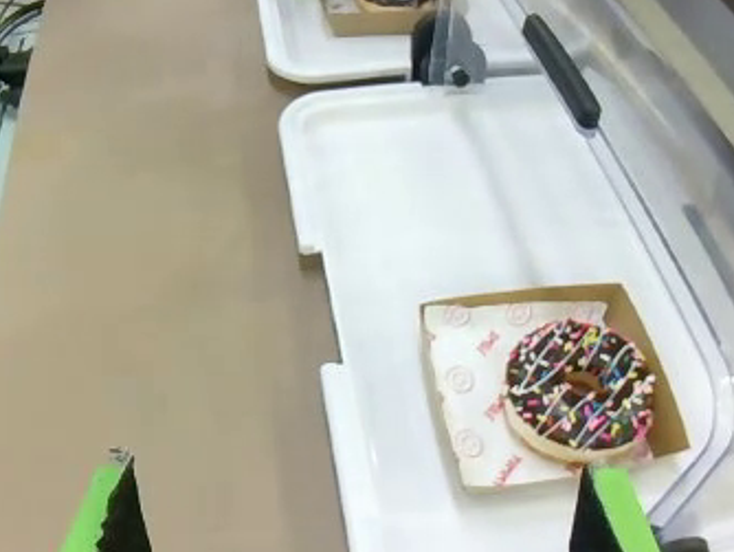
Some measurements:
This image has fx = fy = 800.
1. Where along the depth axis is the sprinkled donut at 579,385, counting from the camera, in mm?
460
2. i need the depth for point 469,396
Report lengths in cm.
48.2
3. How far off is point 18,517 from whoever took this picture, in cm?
43.7
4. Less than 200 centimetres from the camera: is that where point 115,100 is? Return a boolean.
true
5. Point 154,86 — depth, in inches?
28.4
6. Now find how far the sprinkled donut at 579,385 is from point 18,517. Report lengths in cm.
34.5
